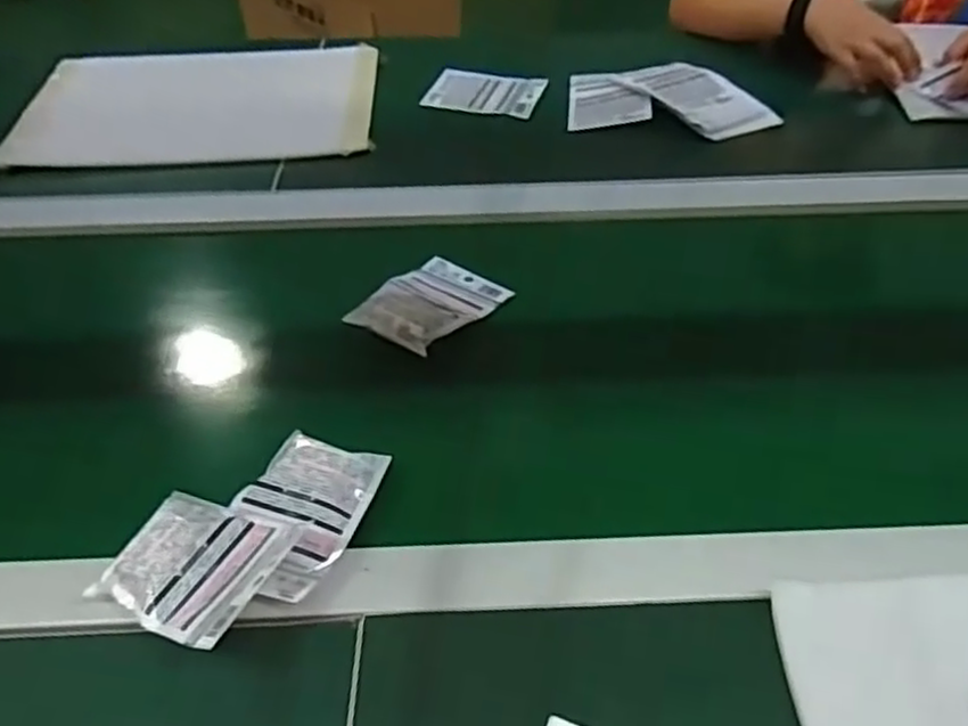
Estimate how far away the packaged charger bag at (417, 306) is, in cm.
73.1
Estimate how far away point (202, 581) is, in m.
0.50
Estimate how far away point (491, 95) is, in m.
1.01
